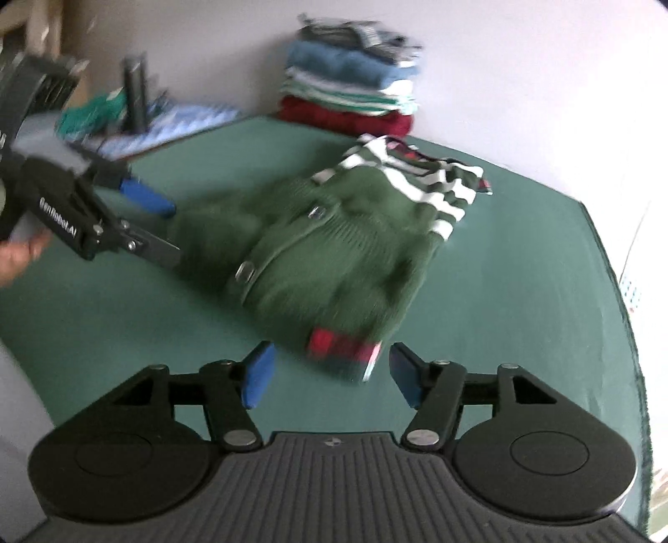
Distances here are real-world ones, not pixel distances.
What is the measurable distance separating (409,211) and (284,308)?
17.9 centimetres

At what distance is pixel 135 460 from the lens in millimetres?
41

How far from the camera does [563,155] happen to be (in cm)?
50.7

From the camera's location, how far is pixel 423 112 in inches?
24.17

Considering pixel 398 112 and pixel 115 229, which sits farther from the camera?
pixel 398 112

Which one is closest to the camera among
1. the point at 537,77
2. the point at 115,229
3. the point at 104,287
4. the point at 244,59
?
the point at 115,229

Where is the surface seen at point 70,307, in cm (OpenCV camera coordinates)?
(-22.9, 3.0, 19.6)

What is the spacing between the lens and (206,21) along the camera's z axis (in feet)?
2.189

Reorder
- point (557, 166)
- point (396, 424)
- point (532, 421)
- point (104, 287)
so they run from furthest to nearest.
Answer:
point (557, 166), point (104, 287), point (396, 424), point (532, 421)

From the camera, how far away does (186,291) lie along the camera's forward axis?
233mm

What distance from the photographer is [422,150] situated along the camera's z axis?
1.858 ft

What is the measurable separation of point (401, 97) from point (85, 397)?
25.34 inches

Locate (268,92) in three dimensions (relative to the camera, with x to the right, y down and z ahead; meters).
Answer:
(-0.183, -0.505, 0.748)

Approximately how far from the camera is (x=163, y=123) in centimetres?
62.8

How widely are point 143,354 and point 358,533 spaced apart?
0.208m

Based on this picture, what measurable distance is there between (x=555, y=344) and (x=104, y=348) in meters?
0.365

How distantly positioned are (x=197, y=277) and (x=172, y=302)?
0.101 ft

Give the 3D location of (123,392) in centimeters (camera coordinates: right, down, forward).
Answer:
(-5.3, 3.0, 6.0)

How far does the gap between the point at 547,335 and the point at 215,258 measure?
286 millimetres

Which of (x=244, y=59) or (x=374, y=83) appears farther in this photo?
(x=244, y=59)

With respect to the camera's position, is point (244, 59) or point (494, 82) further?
point (244, 59)

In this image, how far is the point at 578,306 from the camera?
254 millimetres

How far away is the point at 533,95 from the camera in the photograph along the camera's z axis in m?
0.474
